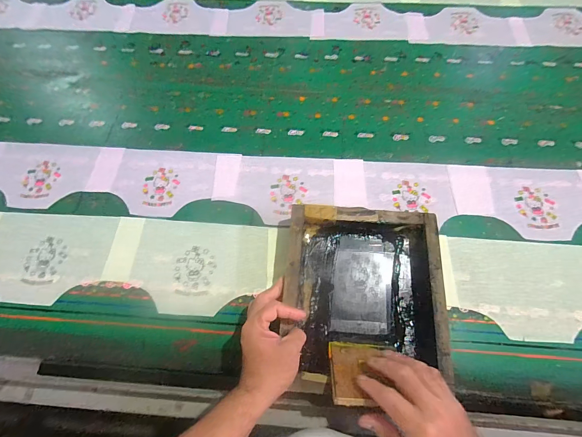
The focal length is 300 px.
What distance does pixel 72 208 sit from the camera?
0.606 metres

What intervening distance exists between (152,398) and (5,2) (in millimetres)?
1249

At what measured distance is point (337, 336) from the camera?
0.482m

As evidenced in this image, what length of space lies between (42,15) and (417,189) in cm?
120.9

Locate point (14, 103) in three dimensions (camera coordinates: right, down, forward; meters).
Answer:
(-0.696, -0.288, 0.758)

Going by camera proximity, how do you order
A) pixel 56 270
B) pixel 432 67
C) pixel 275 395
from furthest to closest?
pixel 432 67
pixel 56 270
pixel 275 395

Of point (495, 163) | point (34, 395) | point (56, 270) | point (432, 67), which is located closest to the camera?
point (34, 395)

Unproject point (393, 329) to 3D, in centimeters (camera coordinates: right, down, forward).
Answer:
(16.6, 18.0, 48.8)

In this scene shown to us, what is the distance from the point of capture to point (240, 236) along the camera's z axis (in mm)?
569

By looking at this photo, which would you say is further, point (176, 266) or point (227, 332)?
point (176, 266)

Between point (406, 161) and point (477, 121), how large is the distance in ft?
0.652

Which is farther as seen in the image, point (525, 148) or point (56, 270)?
point (525, 148)

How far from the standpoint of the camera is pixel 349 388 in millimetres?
391

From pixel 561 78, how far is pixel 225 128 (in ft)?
2.684

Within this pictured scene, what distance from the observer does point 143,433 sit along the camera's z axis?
3.637 feet

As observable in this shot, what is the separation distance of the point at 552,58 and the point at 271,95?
72.1 cm

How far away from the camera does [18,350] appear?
1.661ft

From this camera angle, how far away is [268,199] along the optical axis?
599 millimetres

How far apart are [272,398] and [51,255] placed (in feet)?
1.608

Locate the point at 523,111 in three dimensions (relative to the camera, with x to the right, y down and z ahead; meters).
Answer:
(0.535, -0.245, 0.693)

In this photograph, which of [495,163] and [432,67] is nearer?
[495,163]

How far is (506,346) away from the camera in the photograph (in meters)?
0.478

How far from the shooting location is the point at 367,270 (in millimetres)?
528
